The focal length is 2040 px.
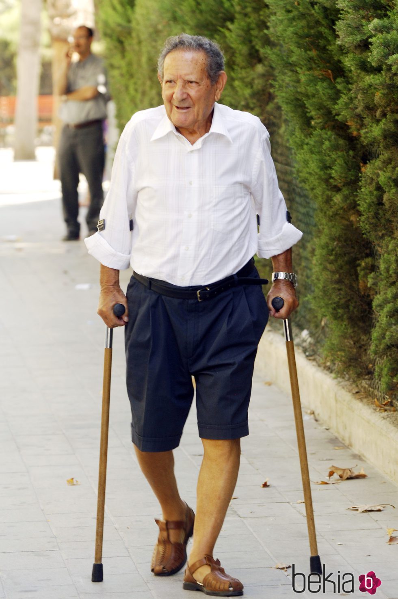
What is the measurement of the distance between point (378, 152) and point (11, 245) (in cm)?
1726

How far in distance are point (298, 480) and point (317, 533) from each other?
1393 millimetres

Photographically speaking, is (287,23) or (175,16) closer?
(287,23)

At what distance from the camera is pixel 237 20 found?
14159mm

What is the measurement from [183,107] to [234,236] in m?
0.55

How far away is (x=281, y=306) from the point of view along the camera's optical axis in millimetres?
8196

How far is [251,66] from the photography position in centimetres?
1444

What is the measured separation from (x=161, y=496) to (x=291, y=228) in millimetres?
1207

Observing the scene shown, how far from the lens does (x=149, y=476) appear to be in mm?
8265

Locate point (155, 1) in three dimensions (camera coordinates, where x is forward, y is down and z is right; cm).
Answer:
(1823, -266, -39)

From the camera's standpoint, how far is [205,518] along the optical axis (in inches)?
309

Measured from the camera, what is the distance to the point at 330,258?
11296mm

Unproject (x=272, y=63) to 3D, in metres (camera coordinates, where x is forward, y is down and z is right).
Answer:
(12.21, -1.41, 0.44)

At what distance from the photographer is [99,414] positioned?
12.8 meters

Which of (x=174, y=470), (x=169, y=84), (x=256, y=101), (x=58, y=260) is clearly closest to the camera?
(x=169, y=84)

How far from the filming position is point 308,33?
10.8 m

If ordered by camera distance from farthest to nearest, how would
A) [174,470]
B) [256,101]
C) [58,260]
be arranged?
[58,260]
[256,101]
[174,470]

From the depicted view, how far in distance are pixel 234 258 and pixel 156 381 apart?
56 centimetres

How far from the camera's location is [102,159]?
25831 millimetres

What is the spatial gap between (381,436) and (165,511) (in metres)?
2.44

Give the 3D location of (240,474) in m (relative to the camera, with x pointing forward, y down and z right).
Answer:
(10.71, 0.92, 0.22)

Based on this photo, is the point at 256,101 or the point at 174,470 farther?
the point at 256,101

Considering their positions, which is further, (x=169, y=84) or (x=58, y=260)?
(x=58, y=260)
